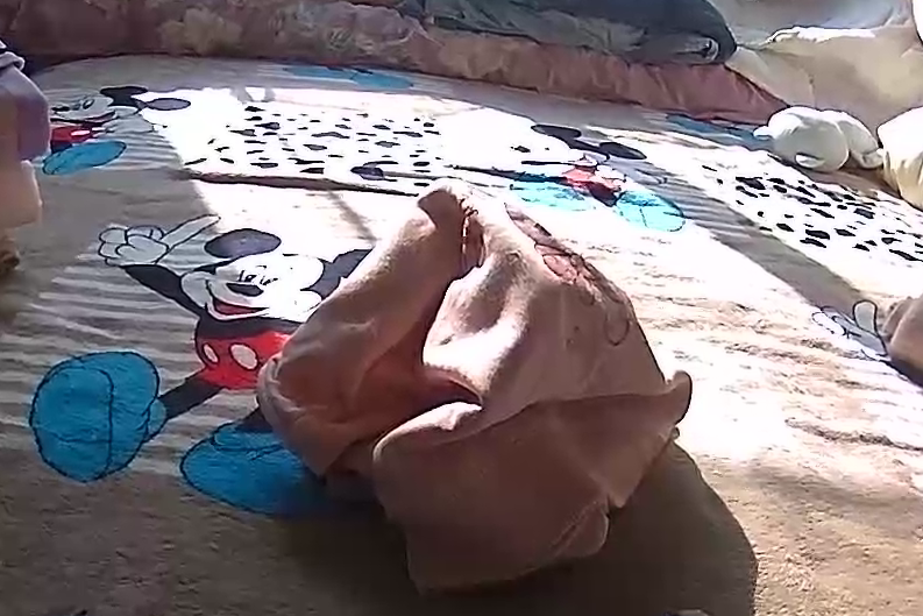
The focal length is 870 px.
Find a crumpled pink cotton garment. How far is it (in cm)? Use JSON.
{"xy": [471, 376], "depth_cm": 34.4}
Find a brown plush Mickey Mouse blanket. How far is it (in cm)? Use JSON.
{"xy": [169, 576], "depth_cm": 36.7}
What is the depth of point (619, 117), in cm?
121.8
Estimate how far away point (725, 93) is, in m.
1.314
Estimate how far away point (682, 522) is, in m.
0.432
